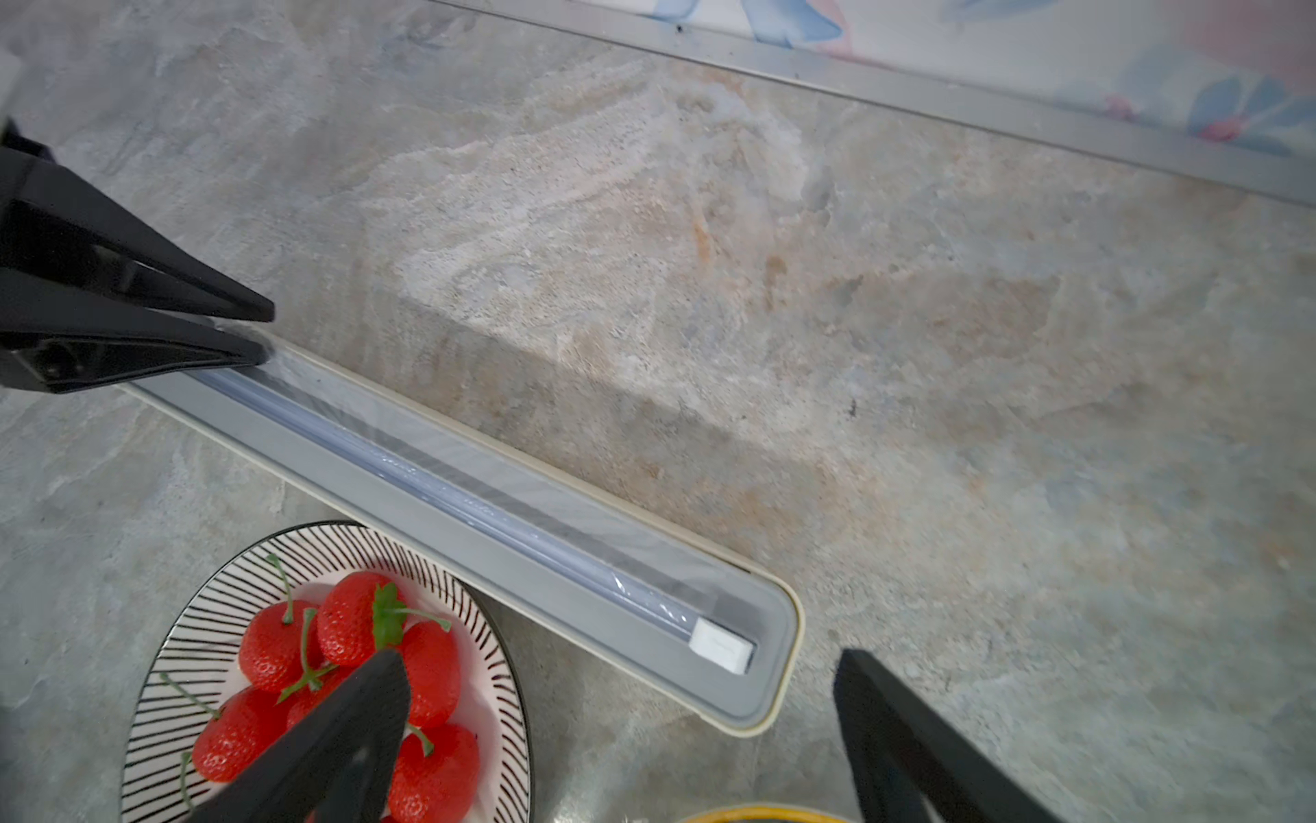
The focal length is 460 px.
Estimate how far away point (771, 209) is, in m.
0.260
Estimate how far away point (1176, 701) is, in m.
0.196
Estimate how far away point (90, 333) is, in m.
0.166
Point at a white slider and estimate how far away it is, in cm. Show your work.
Location: (722, 644)
Endpoints: (692, 632), (749, 661)
Size in pixels = √((749 - 692)² + (661 - 632)²) = 64 px
True size ≈ 2.1 cm
Distance = focal length × true size / size in pixels = 460 × 2.1 / 64 = 15.1 cm
